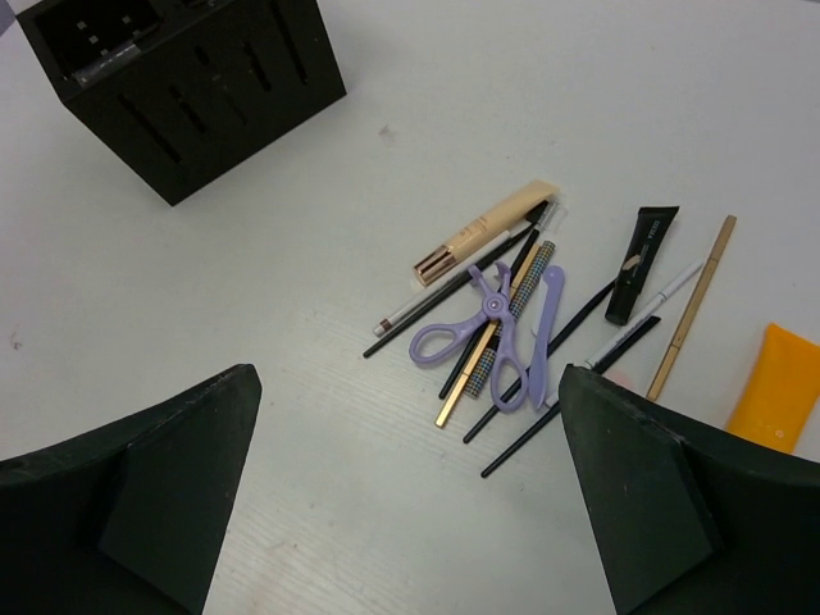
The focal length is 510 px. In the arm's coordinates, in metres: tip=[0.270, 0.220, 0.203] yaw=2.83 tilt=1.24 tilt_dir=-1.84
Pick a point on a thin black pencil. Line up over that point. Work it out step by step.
Thin black pencil: at (654, 320)
Where the gripper would land: (450, 449)
Offset right in the picture ~ 0.143 m
Offset up in the picture ~ 0.083 m
Picture right, in the arm's axes = (cos(yaw), sin(yaw)) = (cos(2.83), sin(2.83)) = (-0.952, 0.307)
Picture up, in the arm's axes = (-sin(yaw), cos(yaw)) = (-0.307, -0.952)
Move = offset right * picture right + offset up * picture up = 0.143 * (-0.952, 0.307) + 0.083 * (-0.307, -0.952) = (-0.162, -0.035) m
Target = tip + move = (0.270, 0.220) + (-0.162, -0.035) = (0.108, 0.185) m
Length of the move = sqrt((-0.162)**2 + (-0.035)**2) = 0.166 m
Lined up to begin with (within 0.02 m)? 0.166 >= 0.02, so no
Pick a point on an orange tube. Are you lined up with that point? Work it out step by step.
Orange tube: at (778, 400)
Where the gripper would land: (450, 449)
Offset right in the picture ~ 0.203 m
Offset up in the picture ~ 0.023 m
Picture right, in the arm's axes = (cos(yaw), sin(yaw)) = (cos(2.83), sin(2.83)) = (-0.952, 0.307)
Picture up, in the arm's axes = (-sin(yaw), cos(yaw)) = (-0.307, -0.952)
Move = offset right * picture right + offset up * picture up = 0.203 * (-0.952, 0.307) + 0.023 * (-0.307, -0.952) = (-0.200, 0.040) m
Target = tip + move = (0.270, 0.220) + (-0.200, 0.040) = (0.070, 0.260) m
Length of the move = sqrt((-0.200)**2 + 0.040**2) = 0.204 m
Lined up (within 0.02 m)? 0.204 >= 0.02, so no
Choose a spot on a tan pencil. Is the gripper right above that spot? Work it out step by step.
Tan pencil: at (721, 242)
Where the gripper would land: (450, 449)
Offset right in the picture ~ 0.200 m
Offset up in the picture ~ 0.139 m
Picture right, in the arm's axes = (cos(yaw), sin(yaw)) = (cos(2.83), sin(2.83)) = (-0.952, 0.307)
Picture up, in the arm's axes = (-sin(yaw), cos(yaw)) = (-0.307, -0.952)
Move = offset right * picture right + offset up * picture up = 0.200 * (-0.952, 0.307) + 0.139 * (-0.307, -0.952) = (-0.233, -0.071) m
Target = tip + move = (0.270, 0.220) + (-0.233, -0.071) = (0.037, 0.149) m
Length of the move = sqrt((-0.233)**2 + (-0.071)**2) = 0.244 m
Lined up (within 0.02 m)? 0.244 >= 0.02, so no
